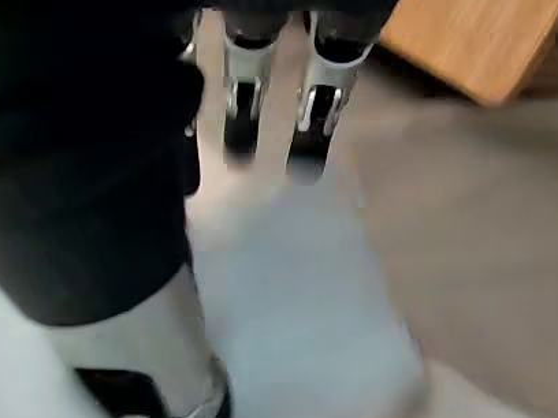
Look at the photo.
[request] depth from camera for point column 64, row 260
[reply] 2.4 in
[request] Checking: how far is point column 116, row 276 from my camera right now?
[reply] 2.7 in
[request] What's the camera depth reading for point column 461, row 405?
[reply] 6.3 in
